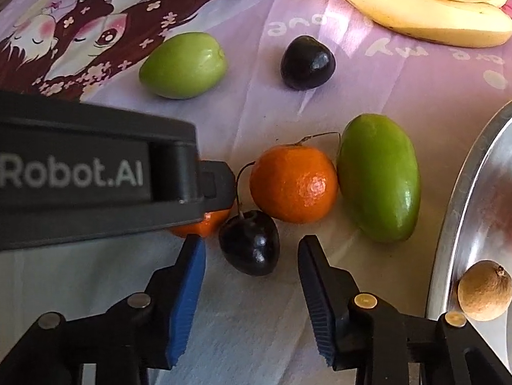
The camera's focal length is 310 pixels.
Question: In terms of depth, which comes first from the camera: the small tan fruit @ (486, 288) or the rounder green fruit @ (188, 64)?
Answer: The nearer one is the small tan fruit.

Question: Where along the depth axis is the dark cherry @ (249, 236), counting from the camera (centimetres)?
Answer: Roughly 11.9 cm.

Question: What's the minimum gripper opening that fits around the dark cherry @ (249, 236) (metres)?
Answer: It's about 0.024 m across.

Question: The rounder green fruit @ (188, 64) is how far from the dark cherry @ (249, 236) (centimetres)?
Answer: Roughly 10.0 cm.

